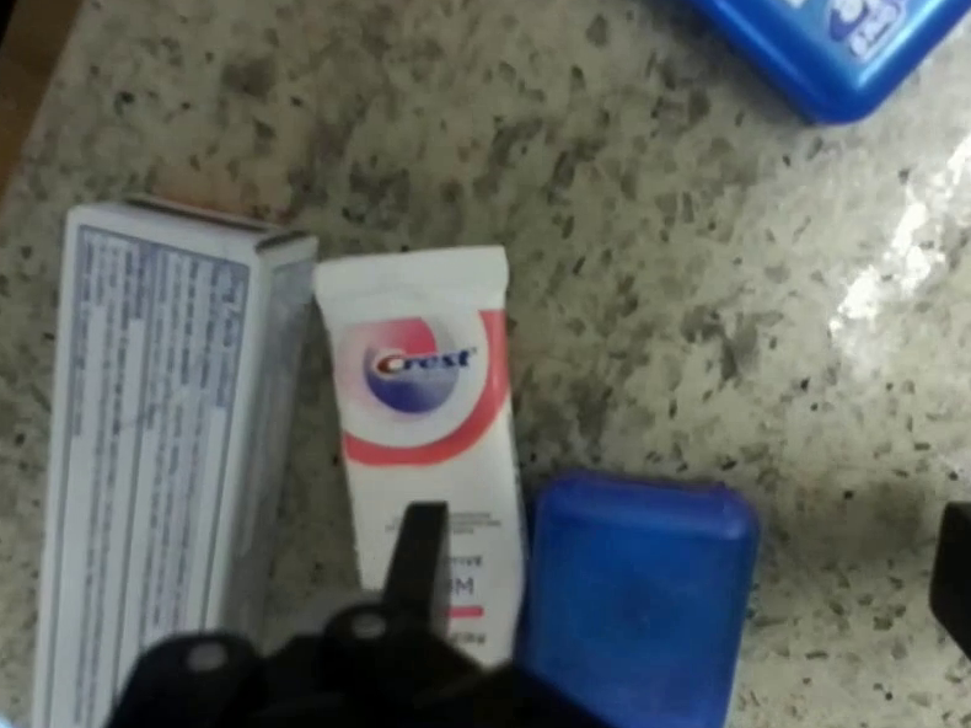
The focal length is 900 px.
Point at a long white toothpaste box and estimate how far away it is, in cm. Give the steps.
Location: (150, 482)
Edge pixels: (44, 530), (268, 550)
Size in pixels = √((268 − 44)² + (550 − 530)²) = 225 px
True size ≈ 4.0 cm
Depth = focal length × true size / size in pixels = 900 × 4.0 / 225 = 16.0 cm
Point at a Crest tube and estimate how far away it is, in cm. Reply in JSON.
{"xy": [419, 412], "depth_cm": 17.2}
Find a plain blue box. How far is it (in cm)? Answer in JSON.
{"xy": [642, 603], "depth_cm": 16.8}
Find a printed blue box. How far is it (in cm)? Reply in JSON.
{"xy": [837, 44], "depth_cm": 13.6}
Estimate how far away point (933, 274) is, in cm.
16.0
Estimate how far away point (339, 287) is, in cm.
16.9
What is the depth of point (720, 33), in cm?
14.5
